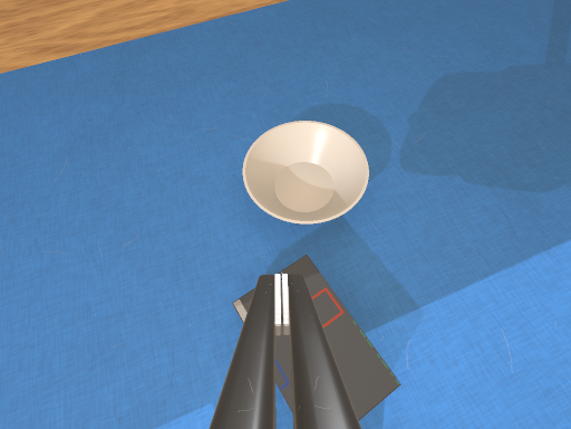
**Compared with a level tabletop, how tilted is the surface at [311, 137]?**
52 deg

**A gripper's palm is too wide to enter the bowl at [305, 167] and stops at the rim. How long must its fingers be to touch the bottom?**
1.2 inches

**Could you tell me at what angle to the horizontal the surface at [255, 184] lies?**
53 deg

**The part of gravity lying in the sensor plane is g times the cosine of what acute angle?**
63 deg

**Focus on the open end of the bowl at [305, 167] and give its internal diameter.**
4.3 inches

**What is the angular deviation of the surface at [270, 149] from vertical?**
38 deg

